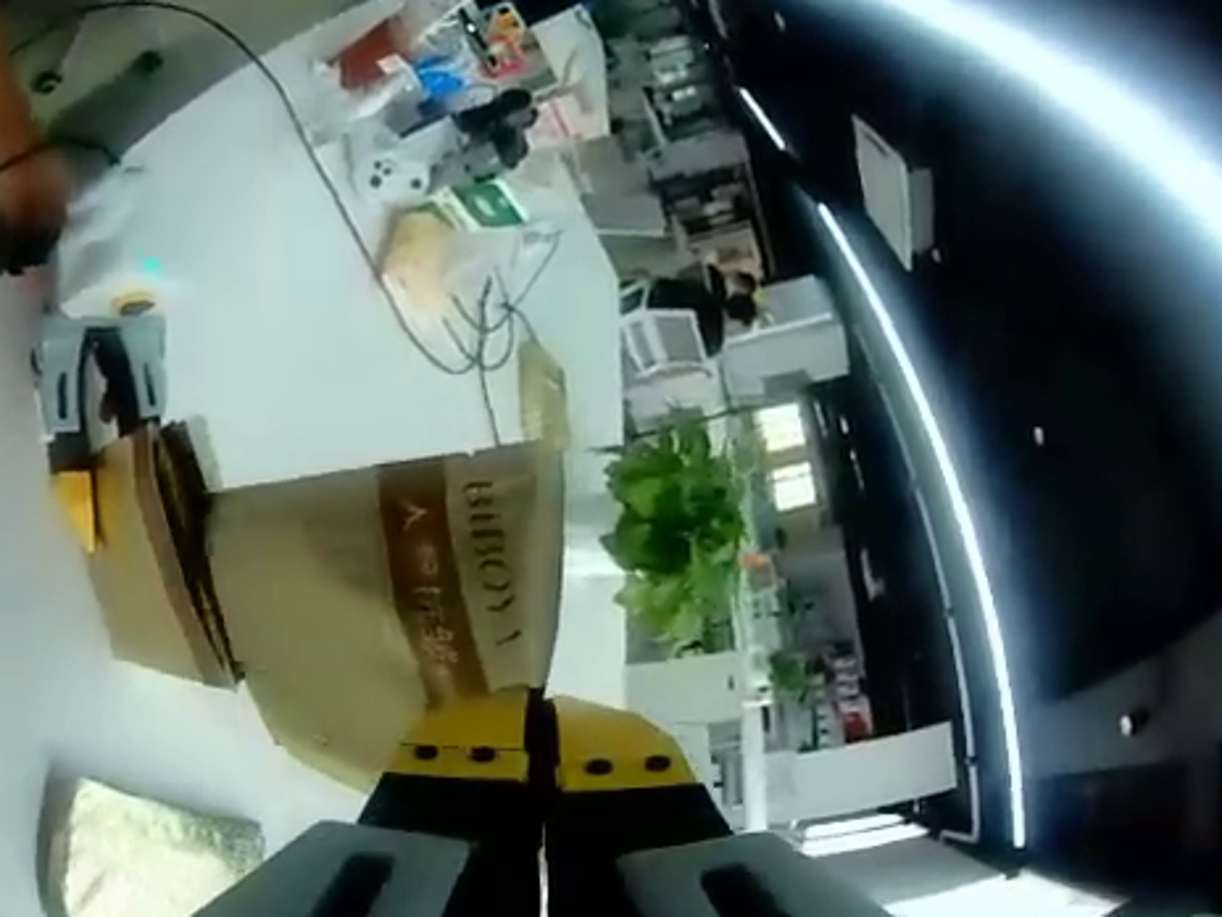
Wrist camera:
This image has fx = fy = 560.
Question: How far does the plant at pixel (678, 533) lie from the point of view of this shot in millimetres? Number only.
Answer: 803

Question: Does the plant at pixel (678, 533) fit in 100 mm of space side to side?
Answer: no

